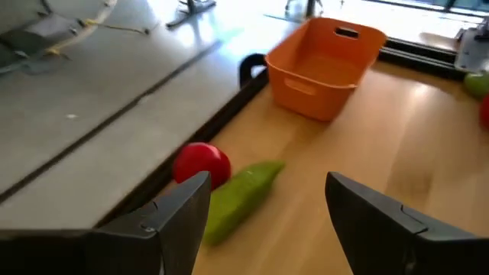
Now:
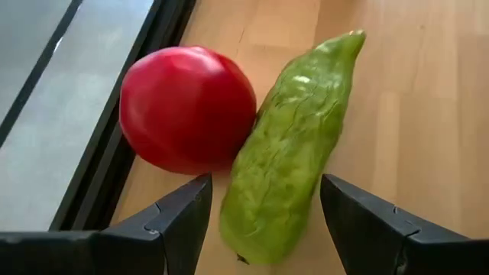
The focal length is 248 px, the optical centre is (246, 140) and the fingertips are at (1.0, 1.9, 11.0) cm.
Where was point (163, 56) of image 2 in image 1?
[200, 146]
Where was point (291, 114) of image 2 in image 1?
[237, 183]
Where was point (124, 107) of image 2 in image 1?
[176, 162]
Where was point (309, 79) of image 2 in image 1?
[252, 173]
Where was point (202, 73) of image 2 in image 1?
[212, 157]
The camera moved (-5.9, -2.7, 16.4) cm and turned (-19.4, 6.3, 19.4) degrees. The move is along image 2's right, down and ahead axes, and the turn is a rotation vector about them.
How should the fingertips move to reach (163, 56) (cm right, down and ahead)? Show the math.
Match in image 1: (200, 146)
Lens distortion: small
Corrected for the turn = (200, 146) rotated by (19.4, -6.3, -19.4) degrees = (159, 81)
Parallax in y = 81 - 56 = 25 px
Pixels from centre = 81 - 140 = -59 px
Depth = (focal length · move down - pixels from centre · move ahead) / parallax = (248 · (-2.7) - (-59) · 16.4) / 25 = (-669.6 - (-967.6)) / 25 = 298 / 25 = 11.9 cm
Right of the camera = (x - centre x) · depth / focal length = (163 - 246) · 11.9 / 248 = -4.0 cm
Down from the camera = (y - centre y) · depth / focal length = (56 - 140) · 11.9 / 248 = -4.0 cm
From the fingertips = (right, down, depth) - fingertips = (-4.0, -4.0, 11.9) - (1.0, 1.9, 11.0) = (-5.0, -5.9, 0.9) cm
Would the fingertips close on that exact spot? no
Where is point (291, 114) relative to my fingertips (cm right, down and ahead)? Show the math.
Match in image 1: (237, 183)
Lens distortion: small
Corrected for the turn = (237, 183) rotated by (19.4, -6.3, -19.4) degrees = (210, 105)
Parallax in x = 210 - 291 = -81 px
Pixels from centre = 210 - 246 = -36 px
Depth = (focal length · move right - pixels from centre · move ahead) / parallax = (248 · (-5.9) - (-36) · 16.4) / (-81) = (-1463.2 - (-590.4)) / (-81) = -872.8 / (-81) = 10.8 cm
Right of the camera = (x - centre x) · depth / focal length = (291 - 246) · 10.8 / 248 = 2.0 cm
Down from the camera = (y - centre y) · depth / focal length = (114 - 140) · 10.8 / 248 = -1.1 cm
From the fingertips = (right, down, depth) - fingertips = (2.0, -1.1, 10.8) - (1.0, 1.9, 11.0) = (1.0, -3.0, -0.2) cm
Would the fingertips close on that exact spot? no
